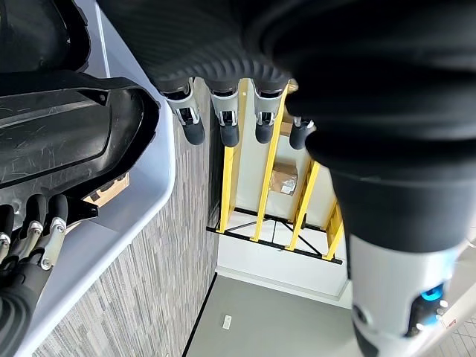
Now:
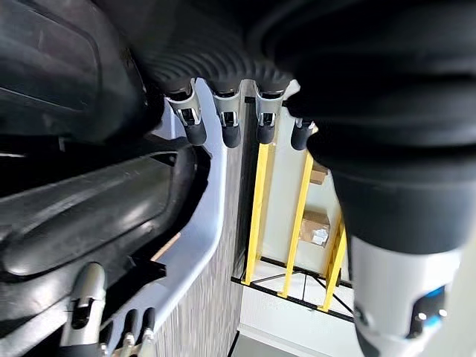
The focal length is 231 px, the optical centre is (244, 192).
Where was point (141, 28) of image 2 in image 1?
on the gripper
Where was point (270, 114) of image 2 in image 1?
on the gripper
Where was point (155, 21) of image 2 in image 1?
on the gripper
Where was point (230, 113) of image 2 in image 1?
on the gripper
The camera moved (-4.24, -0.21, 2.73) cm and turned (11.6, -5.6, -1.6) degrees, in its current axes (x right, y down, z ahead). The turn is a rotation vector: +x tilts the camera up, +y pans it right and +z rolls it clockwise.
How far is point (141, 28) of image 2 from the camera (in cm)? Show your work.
Same point in image 1: it moves with the camera, so can't triangulate
Depth: about 7.0 cm
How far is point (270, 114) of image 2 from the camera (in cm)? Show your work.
Same point in image 1: it moves with the camera, so can't triangulate
Depth: about 16.0 cm
